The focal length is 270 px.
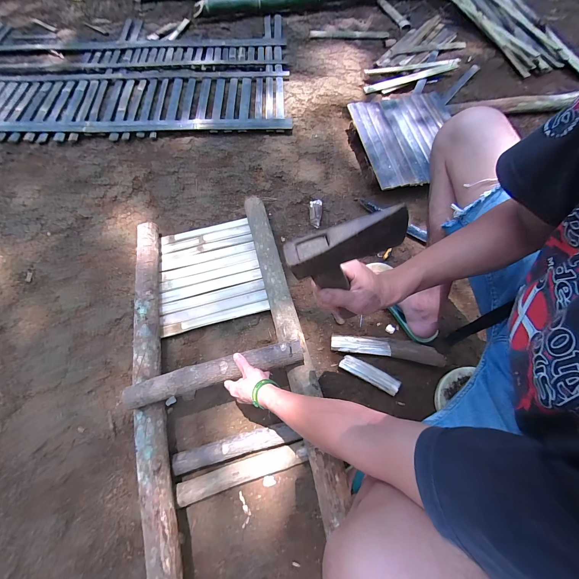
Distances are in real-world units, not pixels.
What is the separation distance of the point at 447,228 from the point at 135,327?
76.0 cm

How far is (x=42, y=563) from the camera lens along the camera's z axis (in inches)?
22.69

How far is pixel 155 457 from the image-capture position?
575mm

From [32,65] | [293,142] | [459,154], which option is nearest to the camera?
[459,154]

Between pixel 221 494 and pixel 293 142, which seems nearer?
pixel 221 494

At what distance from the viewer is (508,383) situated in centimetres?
39.8

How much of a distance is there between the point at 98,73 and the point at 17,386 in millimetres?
1332

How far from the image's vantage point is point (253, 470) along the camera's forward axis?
61.3 cm

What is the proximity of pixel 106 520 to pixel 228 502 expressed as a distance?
0.893ft

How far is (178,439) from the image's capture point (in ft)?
2.187

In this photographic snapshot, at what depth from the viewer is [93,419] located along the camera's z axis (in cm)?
68.7

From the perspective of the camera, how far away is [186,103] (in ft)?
3.780

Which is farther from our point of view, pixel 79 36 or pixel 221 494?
pixel 79 36

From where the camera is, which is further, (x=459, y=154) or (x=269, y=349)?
(x=269, y=349)

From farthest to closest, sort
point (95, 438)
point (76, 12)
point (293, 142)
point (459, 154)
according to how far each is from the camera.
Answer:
1. point (76, 12)
2. point (293, 142)
3. point (95, 438)
4. point (459, 154)

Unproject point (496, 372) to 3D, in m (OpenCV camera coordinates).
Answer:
(0.325, 0.131, 0.429)

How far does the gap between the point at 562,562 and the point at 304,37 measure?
1814mm

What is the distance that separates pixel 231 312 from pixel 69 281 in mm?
526

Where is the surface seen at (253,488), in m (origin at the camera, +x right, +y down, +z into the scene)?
(-0.083, 0.463, 0.635)

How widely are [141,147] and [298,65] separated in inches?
30.93

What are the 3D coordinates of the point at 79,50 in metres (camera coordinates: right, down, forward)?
(-1.018, -1.158, 1.324)

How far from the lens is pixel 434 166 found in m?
0.550

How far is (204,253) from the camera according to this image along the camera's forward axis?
859mm
